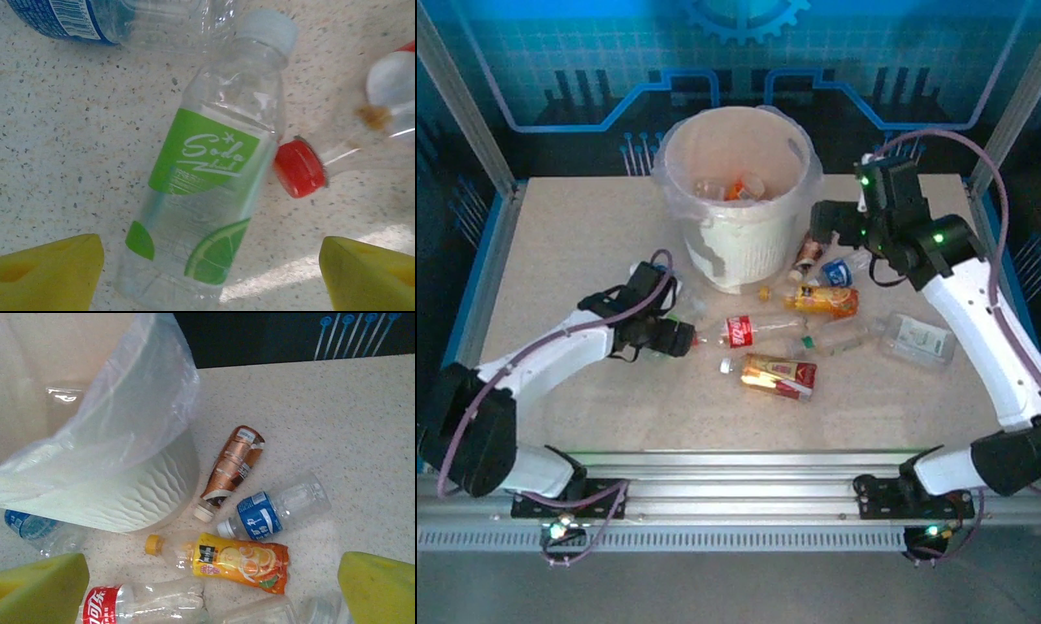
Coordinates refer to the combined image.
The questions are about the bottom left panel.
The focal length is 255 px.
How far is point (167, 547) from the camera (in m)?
0.363
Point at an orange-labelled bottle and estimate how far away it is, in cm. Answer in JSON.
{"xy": [239, 559], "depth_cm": 33.1}
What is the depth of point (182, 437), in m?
0.297
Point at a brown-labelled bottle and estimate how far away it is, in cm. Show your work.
Pixel: (233, 465)
Edges: (200, 519), (254, 429)
Apparent span = √((254 - 200)² + (519 - 429)²) = 105 px
Actual span ≈ 16.3 cm
Depth = focal length × actual span / apparent span = 255 × 16.3 / 105 = 39.6 cm
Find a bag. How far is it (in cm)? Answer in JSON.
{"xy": [129, 410], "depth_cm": 16.4}
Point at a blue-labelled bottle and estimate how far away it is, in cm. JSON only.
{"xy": [263, 515], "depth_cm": 34.8}
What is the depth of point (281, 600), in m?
0.316
